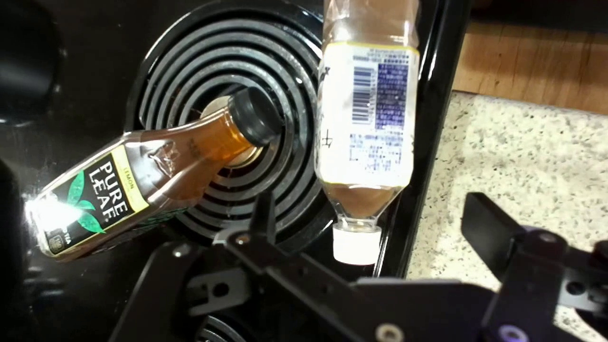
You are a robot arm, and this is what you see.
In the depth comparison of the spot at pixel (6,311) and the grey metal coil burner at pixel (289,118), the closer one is the grey metal coil burner at pixel (289,118).
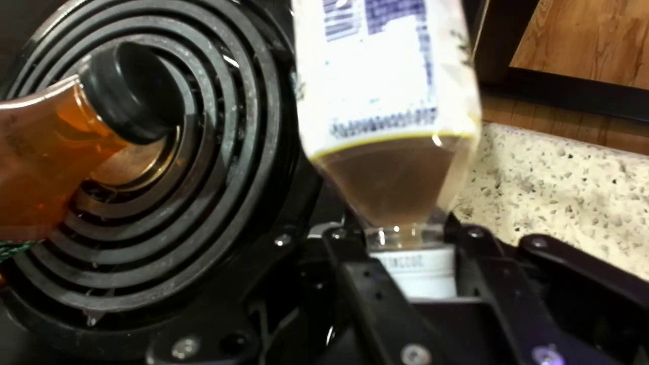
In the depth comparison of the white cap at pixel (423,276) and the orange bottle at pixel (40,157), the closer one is the white cap.
